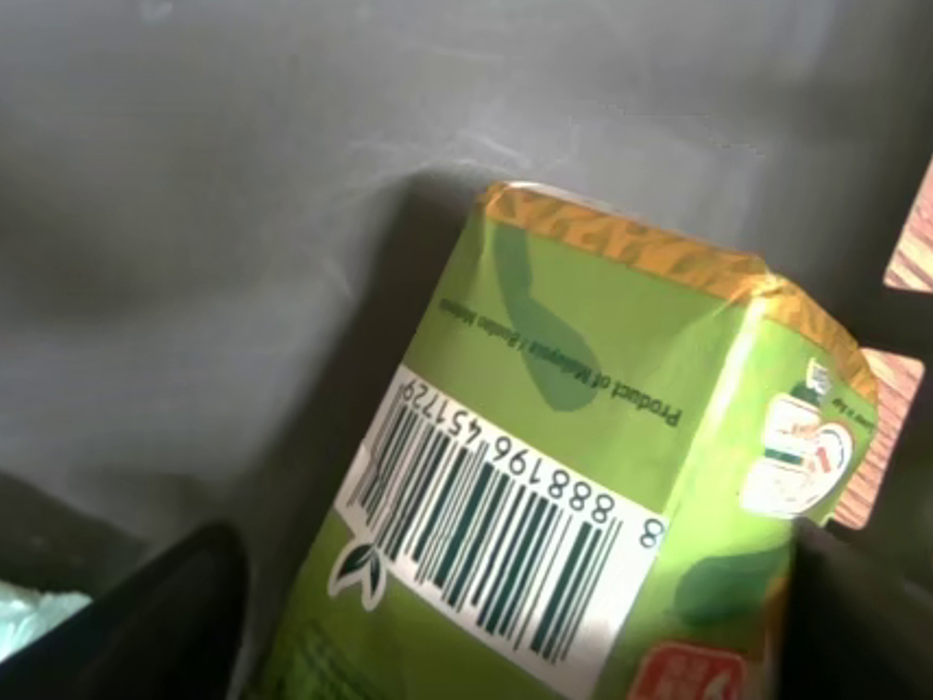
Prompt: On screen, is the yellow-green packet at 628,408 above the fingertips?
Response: yep

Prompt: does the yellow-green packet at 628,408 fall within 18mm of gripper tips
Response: nope

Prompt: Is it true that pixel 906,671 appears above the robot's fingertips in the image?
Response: nope

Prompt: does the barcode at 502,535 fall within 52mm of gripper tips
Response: yep

